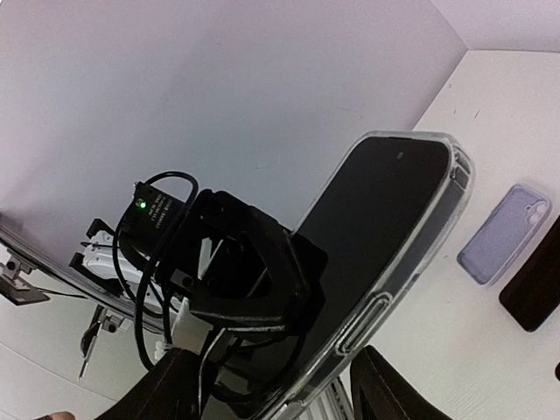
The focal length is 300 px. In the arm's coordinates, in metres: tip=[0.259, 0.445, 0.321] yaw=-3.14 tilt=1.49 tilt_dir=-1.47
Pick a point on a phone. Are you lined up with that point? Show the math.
Phone: pixel (512, 223)
Where the gripper would land if lowered straight down: (506, 410)
Offset right in the image ≈ 0.126 m
Offset up in the image ≈ 0.203 m
Image right, in the arm's axes = (cos(yaw), sin(yaw)) = (cos(-3.14), sin(-3.14)) = (-1.000, -0.002)
Image up, in the arm's axes = (-sin(yaw), cos(yaw)) = (0.002, -1.000)
Move = offset right × image right + offset up × image up = 0.126 × (-1.000, -0.002) + 0.203 × (0.002, -1.000) = (-0.126, -0.203) m
Goal = tip + move = (0.259, 0.445) + (-0.126, -0.203) = (0.133, 0.242) m
Distance to move = √((-0.126)² + (-0.203)²) = 0.239 m
Lined up (within 0.02 m)? 0.239 ≥ 0.02, so no
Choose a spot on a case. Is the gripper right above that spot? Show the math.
Case: pixel (448, 203)
Where the gripper would land if lowered straight down: (506, 410)
Offset right in the image ≈ 0.074 m (as if seen from straight overhead; perspective puts the point's pixel left of the landing spot)
Offset up in the image ≈ 0.012 m
Image right, in the arm's axes = (cos(yaw), sin(yaw)) = (cos(-3.14), sin(-3.14)) = (-1.000, -0.002)
Image up, in the arm's axes = (-sin(yaw), cos(yaw)) = (0.002, -1.000)
Move = offset right × image right + offset up × image up = 0.074 × (-1.000, -0.002) + 0.012 × (0.002, -1.000) = (-0.074, -0.012) m
Goal = tip + move = (0.259, 0.445) + (-0.074, -0.012) = (0.185, 0.433) m
Distance to move = √((-0.074)² + (-0.012)²) = 0.075 m
Lined up (within 0.02 m)? 0.075 ≥ 0.02, so no
